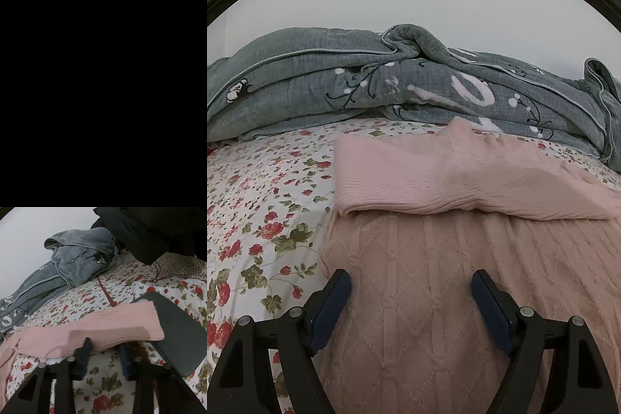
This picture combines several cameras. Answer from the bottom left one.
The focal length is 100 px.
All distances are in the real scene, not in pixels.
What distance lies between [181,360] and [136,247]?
211 mm

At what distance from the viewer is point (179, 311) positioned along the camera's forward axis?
11.5cm

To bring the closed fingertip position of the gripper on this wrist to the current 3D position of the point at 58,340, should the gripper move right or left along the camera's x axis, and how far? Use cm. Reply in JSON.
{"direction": "left", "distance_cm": 8.2}

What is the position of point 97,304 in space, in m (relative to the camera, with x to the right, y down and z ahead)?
(-0.013, -0.013, 0.224)

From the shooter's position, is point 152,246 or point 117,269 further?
point 117,269

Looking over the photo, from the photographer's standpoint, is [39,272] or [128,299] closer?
[128,299]

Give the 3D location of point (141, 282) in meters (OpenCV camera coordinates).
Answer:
(0.088, -0.065, 0.210)

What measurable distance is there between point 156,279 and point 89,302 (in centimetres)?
17.9

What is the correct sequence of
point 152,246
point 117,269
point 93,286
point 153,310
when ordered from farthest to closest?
point 117,269, point 93,286, point 152,246, point 153,310

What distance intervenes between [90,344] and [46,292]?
45.4cm

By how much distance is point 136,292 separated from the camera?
0.192 meters

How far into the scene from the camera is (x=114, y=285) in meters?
0.293

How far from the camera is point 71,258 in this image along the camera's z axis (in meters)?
0.388

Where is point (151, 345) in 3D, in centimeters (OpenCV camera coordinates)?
(5.9, 4.2, 10.4)

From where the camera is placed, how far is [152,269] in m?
0.258

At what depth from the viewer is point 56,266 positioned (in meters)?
0.408

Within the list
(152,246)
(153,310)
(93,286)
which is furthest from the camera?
(93,286)

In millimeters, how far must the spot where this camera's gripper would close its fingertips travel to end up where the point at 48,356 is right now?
100

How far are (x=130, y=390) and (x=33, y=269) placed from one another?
90.4 cm

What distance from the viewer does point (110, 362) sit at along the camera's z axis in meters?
0.099

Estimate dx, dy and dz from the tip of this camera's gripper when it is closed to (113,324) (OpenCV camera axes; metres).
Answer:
(0.011, -0.024, 0.006)

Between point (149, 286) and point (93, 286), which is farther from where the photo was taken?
point (93, 286)

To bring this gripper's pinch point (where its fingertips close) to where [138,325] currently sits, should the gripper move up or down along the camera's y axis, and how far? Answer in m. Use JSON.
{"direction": "up", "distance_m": 0.025}

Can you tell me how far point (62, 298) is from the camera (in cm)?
40.3

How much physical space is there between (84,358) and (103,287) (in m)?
0.256

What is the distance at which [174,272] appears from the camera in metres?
0.181

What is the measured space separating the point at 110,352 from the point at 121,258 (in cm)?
53.2
